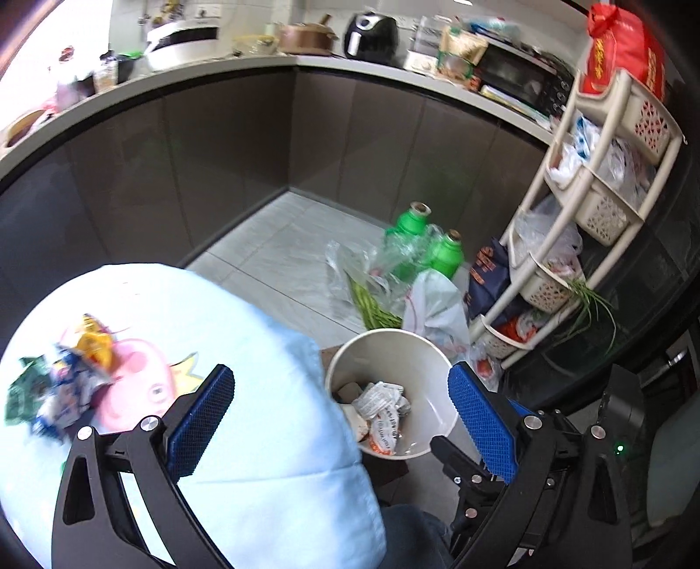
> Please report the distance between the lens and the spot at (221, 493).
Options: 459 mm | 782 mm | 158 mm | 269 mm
158 mm
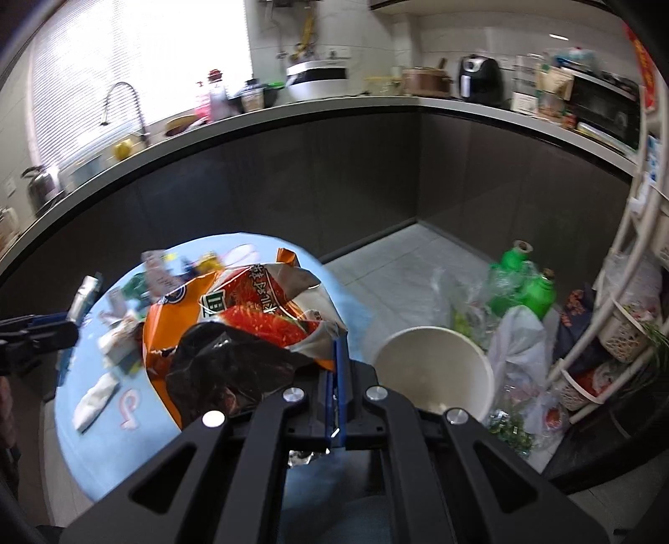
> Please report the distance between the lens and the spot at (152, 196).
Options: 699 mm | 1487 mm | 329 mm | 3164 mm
699 mm
